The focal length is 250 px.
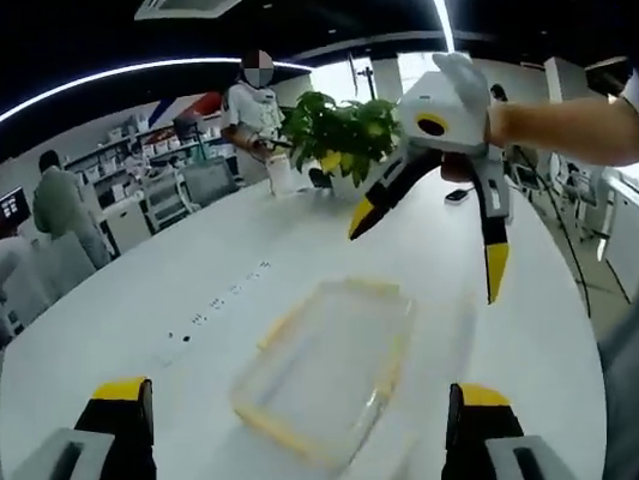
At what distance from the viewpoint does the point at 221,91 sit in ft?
17.660

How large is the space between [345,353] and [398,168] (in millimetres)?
211

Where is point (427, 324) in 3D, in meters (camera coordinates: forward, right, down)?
(0.290, 0.139, 0.104)

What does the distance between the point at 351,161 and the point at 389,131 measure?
0.443 feet

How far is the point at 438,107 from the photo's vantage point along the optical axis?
0.513 ft

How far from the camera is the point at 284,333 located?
12.22 inches

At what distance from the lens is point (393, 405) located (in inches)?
7.90

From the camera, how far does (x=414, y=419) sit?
18.2 cm

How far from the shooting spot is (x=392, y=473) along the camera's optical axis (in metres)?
0.136

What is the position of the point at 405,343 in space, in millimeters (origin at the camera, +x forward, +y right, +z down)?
(268, 104, 119)

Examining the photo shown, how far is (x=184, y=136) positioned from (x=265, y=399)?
4.602 metres

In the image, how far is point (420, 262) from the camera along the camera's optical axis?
417 mm

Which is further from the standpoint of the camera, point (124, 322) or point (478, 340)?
point (124, 322)

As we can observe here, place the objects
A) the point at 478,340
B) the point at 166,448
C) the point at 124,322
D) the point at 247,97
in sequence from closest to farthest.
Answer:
the point at 166,448
the point at 478,340
the point at 124,322
the point at 247,97

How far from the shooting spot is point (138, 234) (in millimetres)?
2264

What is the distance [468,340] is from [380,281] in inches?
6.64
